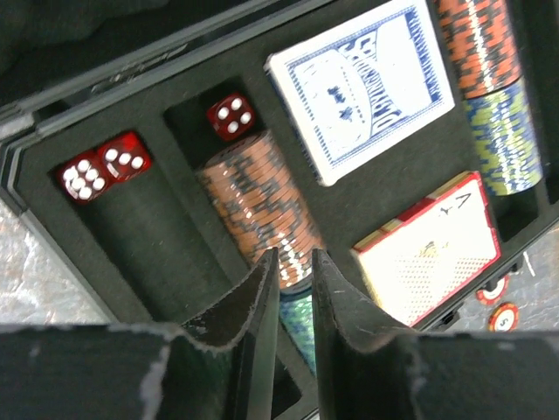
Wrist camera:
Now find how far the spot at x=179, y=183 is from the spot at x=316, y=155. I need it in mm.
approximately 65mm
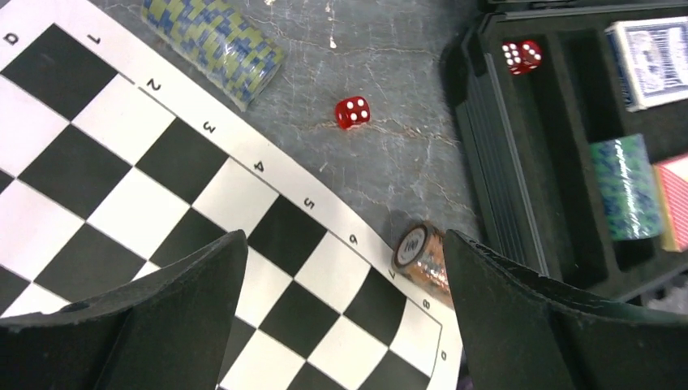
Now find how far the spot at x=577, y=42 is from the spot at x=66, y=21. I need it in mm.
approximately 330mm
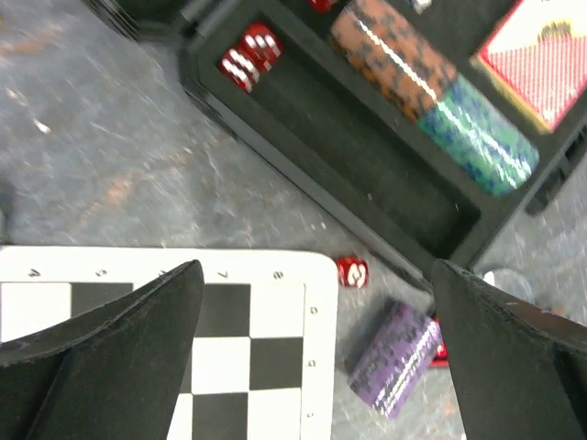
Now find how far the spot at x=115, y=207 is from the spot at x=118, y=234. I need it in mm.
approximately 17mm
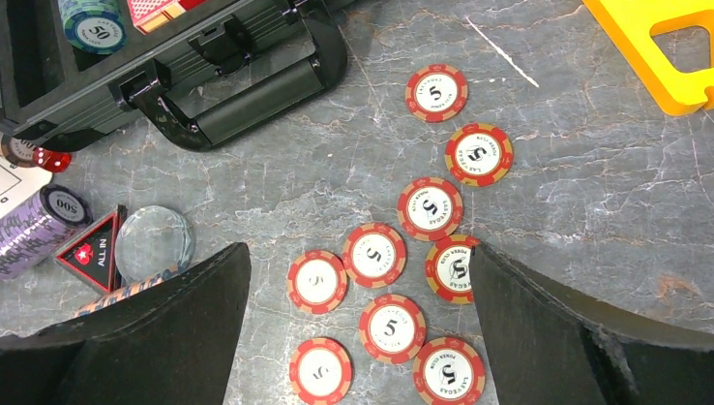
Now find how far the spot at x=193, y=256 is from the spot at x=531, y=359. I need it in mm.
approximately 252mm
